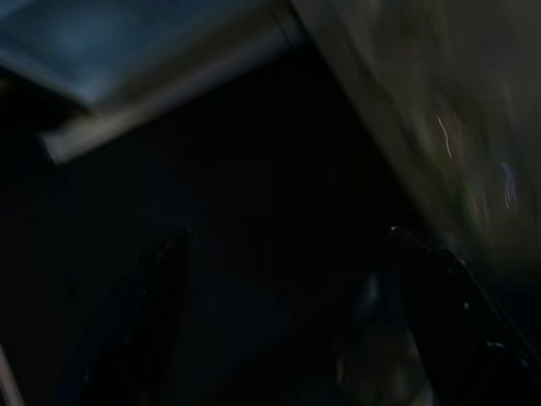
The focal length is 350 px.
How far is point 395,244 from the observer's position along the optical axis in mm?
104

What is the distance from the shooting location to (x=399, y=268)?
99mm

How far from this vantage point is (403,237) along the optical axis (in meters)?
0.100

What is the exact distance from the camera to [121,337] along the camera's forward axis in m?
0.064

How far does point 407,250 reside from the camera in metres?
0.096

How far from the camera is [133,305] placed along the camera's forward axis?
0.070m

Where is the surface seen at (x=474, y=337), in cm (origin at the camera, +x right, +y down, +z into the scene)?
(3.9, 2.6, 6.6)

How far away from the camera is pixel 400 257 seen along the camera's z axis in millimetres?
101

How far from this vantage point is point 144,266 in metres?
0.081

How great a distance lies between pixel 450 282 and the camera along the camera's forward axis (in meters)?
0.076
